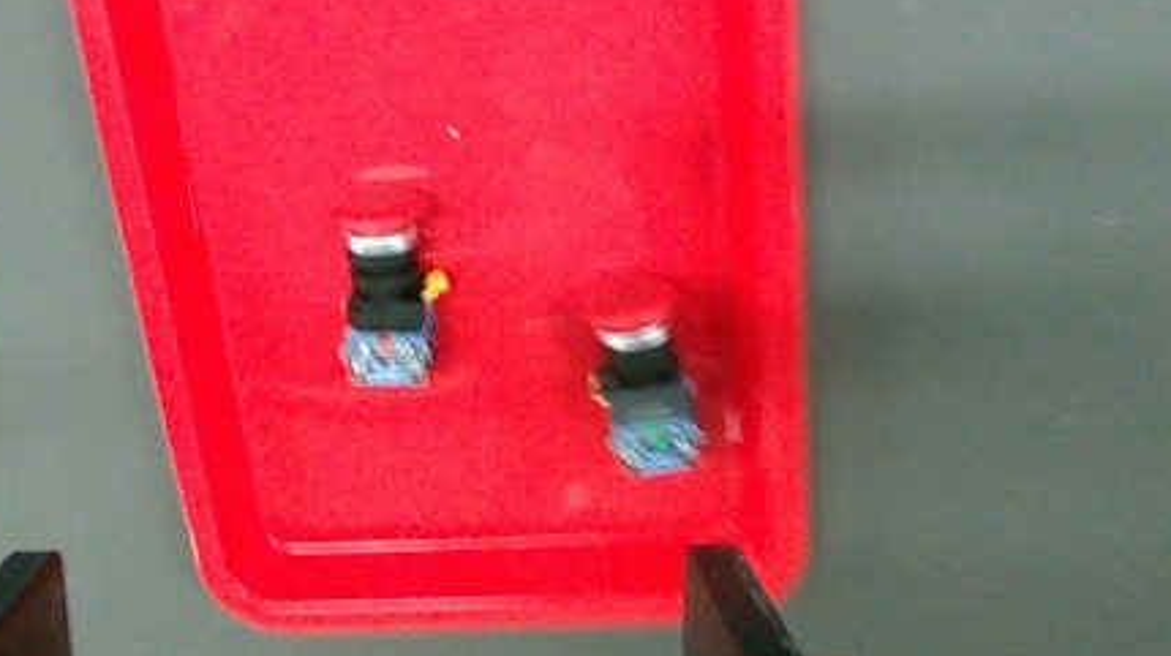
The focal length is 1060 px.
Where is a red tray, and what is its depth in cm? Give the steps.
Pixel: (526, 14)
Edges: (134, 280), (800, 189)
Apparent size = √((800 - 134)² + (280 - 189)²) = 672 px
Physical size ≈ 27.0 cm
Depth = focal length · physical size / apparent size = 1060 · 27.0 / 672 = 42.6 cm
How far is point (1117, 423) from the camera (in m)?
0.433
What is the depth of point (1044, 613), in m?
0.463
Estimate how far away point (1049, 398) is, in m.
0.433
